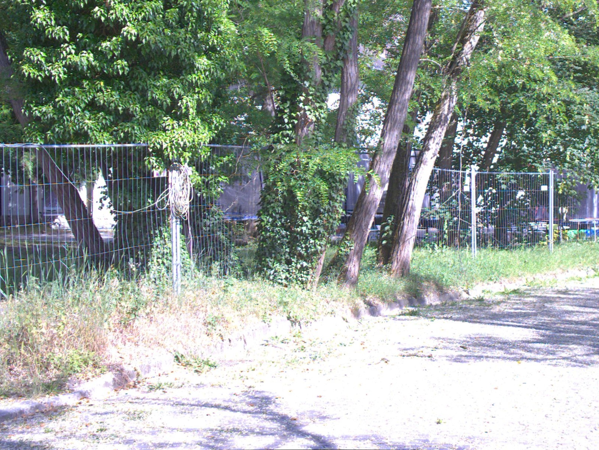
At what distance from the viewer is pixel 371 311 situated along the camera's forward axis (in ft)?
54.5

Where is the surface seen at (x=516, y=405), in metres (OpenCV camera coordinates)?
(1.61, 1.33, 9.50)

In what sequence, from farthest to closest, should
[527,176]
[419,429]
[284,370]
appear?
1. [527,176]
2. [284,370]
3. [419,429]

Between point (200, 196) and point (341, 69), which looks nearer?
point (341, 69)

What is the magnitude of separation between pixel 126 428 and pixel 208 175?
7.57m

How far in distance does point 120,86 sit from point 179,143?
85cm

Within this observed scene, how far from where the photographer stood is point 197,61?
43.9ft

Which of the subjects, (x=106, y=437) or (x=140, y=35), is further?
(x=140, y=35)

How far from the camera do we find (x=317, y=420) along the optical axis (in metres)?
8.97

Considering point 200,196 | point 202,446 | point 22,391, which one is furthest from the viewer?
point 200,196

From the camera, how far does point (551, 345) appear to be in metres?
13.2

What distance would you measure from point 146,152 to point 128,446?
19.8ft

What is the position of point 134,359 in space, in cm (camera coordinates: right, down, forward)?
(-147, 119, 1143)

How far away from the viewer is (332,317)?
50.9 feet

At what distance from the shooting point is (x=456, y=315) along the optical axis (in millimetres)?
16545

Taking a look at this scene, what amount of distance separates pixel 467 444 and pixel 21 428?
319 centimetres

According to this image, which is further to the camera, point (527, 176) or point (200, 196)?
point (527, 176)

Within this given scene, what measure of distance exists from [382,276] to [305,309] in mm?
3604

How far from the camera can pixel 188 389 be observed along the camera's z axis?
413 inches

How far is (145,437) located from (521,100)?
20235 mm

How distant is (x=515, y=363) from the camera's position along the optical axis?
11793 millimetres

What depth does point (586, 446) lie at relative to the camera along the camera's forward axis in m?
8.13

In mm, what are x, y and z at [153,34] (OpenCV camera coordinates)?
(-1479, -1916, 13032)
